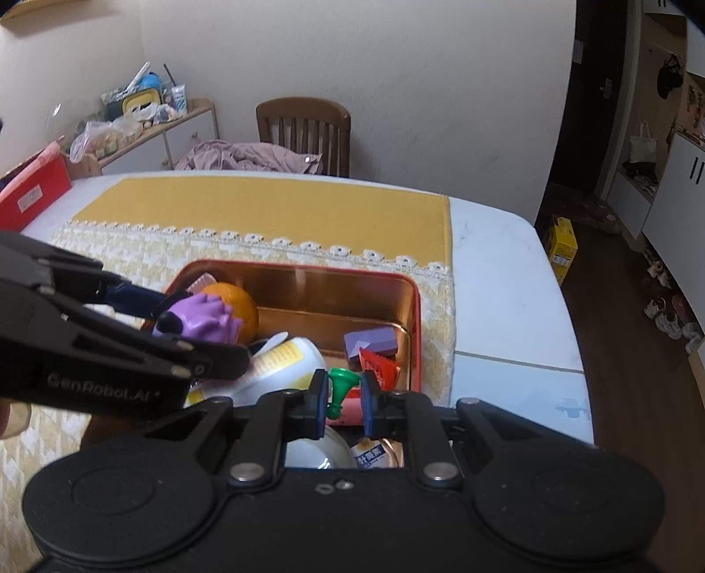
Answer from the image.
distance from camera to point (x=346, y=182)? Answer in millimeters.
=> 479
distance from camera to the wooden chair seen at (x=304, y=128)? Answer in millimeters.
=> 1040
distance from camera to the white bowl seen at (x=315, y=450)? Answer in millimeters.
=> 159
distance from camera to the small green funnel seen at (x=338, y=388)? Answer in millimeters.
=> 137
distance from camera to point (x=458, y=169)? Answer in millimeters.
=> 1056
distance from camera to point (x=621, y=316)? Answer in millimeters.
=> 1254
